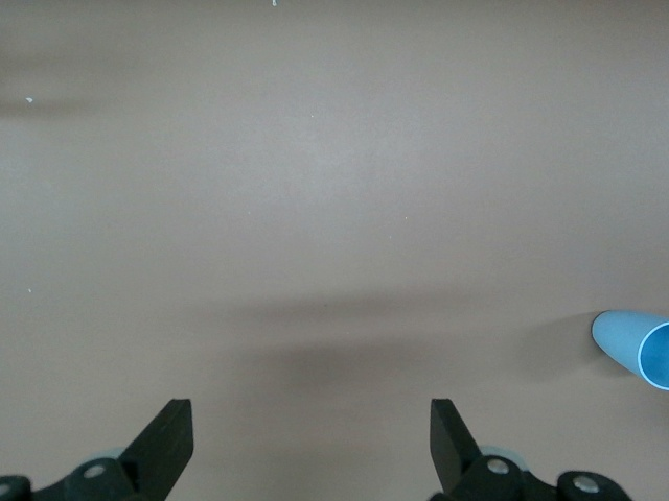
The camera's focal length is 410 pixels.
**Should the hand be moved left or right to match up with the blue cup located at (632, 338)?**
From what I can see, right.

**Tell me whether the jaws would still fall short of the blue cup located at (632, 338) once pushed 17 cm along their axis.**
yes

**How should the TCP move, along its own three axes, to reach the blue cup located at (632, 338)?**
Go 34.2 cm right, 5.7 cm down and 28.4 cm forward.

